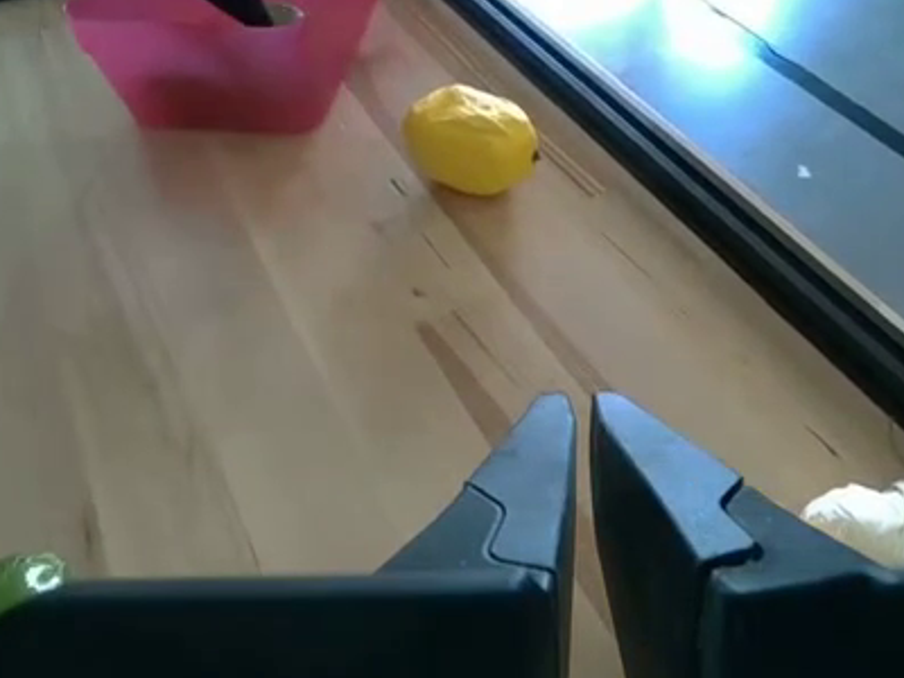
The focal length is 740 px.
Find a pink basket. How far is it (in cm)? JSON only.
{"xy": [204, 73], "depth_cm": 37.0}
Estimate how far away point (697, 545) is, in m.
0.063
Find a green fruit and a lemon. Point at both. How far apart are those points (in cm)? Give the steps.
Green fruit: pixel (19, 577), depth ~ 20.6 cm
Lemon: pixel (471, 136), depth ~ 33.8 cm
Offset in the image plane ~ 19.4 cm
Depth offset = 33.8 - 20.6 = 13.2 cm
Straight-line distance = sqrt(offset in the image plane**2 + depth offset**2) = sqrt(19.4**2 + 13.2**2) = 23.5 cm
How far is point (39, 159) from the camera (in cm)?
38.6
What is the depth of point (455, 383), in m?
0.296
